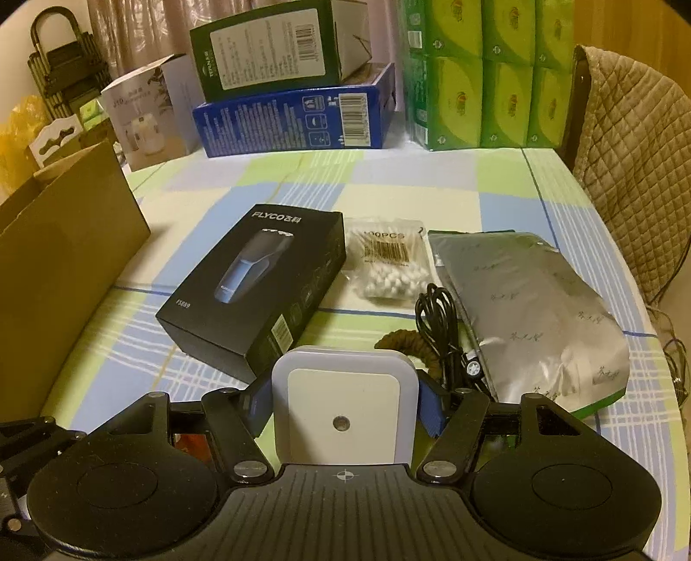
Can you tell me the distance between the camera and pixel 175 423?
81mm

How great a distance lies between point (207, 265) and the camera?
0.682 feet

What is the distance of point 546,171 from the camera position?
0.341 meters

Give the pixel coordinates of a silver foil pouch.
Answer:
[531,311]

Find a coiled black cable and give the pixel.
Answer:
(445,327)

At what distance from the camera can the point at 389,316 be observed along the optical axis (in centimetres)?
22.0

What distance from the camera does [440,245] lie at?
9.28 inches

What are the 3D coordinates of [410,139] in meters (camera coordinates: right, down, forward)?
(0.093, -0.226, 0.414)

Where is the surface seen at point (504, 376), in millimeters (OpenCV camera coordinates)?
(70, 34, 128)

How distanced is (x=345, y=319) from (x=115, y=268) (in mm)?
254

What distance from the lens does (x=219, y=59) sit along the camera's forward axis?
12.69 inches

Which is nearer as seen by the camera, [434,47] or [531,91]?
[434,47]

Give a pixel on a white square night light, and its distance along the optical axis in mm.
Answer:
(343, 408), 113 mm

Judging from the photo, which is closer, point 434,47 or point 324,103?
point 434,47

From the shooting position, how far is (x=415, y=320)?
0.215 meters

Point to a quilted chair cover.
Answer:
(635,172)

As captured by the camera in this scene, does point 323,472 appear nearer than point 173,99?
Yes

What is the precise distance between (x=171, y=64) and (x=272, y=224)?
1.407ft

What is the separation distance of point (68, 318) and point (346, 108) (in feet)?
1.288

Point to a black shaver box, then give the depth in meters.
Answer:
(255, 281), 0.193 meters

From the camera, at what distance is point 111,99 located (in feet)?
1.198

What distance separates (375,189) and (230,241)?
175 mm
